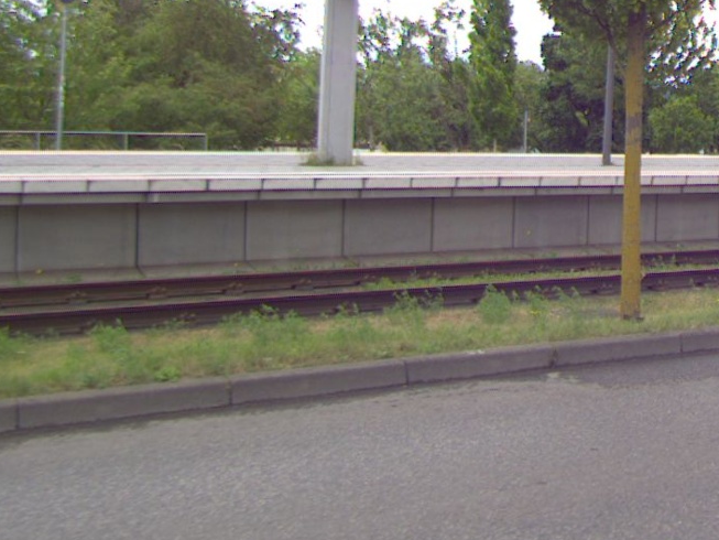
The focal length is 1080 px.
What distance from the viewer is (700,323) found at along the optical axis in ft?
24.5

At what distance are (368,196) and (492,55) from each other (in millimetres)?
19182

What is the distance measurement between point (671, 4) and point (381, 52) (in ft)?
67.6

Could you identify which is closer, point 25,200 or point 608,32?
point 608,32

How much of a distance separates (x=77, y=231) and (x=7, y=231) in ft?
2.24

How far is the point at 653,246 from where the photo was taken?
14.3 meters

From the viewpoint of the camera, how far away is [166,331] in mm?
10003

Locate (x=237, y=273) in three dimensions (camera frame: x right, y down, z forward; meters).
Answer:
(-1.24, 0.02, 12.47)

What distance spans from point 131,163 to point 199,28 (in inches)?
1452

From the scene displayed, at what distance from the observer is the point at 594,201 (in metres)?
15.4

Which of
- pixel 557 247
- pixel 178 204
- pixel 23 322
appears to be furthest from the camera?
pixel 557 247

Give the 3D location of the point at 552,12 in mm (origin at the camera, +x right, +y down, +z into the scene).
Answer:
(1660, -2165, 9353)

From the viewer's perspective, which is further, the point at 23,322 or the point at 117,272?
the point at 117,272

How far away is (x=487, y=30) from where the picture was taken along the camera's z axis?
32.1m

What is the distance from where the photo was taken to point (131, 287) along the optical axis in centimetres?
1214

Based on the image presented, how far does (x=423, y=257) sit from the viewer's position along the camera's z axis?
13099 mm

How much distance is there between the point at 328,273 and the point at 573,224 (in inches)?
166

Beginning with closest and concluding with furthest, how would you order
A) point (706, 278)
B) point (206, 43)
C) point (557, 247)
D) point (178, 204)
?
point (706, 278) → point (178, 204) → point (557, 247) → point (206, 43)

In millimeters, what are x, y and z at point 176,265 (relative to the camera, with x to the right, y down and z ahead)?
(-1963, -87, 13237)

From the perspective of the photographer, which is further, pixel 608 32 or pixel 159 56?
pixel 159 56

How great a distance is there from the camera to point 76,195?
41.5 ft

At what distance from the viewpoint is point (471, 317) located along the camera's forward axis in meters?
9.20

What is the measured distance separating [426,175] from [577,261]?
7.17 ft
